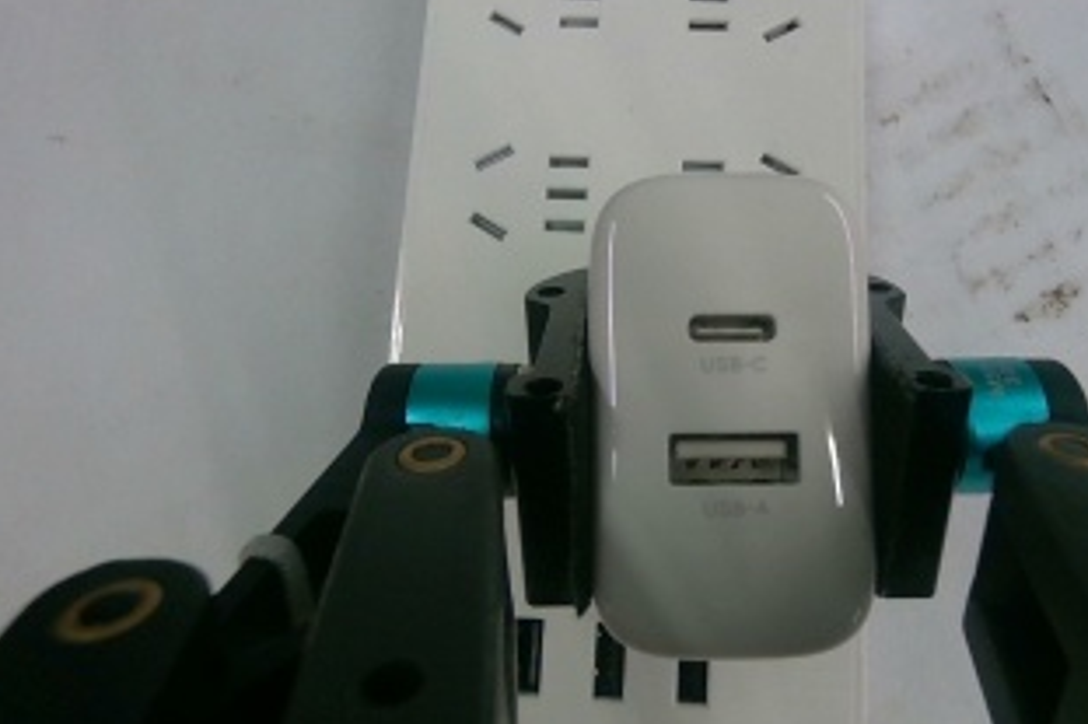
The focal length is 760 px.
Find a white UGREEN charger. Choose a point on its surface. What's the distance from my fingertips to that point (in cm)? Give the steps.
Where the fingertips would meet: at (706, 417), depth ≈ 11.2 cm
White UGREEN charger: at (725, 253), depth ≈ 9.4 cm
Forward = object depth - fingertip depth = 9.4 - 11.2 = -1.8 cm
Right of the fingertips ≈ 0.1 cm
Down from the fingertips ≈ -2.1 cm
Distance = √(forward² + right² + down²) = √((-1.8)² + 0.1² + (-2.1)²) = 2.8 cm
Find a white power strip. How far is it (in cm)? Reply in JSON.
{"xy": [624, 68], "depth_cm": 14.6}
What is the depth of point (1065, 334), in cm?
16.5
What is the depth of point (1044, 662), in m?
0.07
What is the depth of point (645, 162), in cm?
14.3
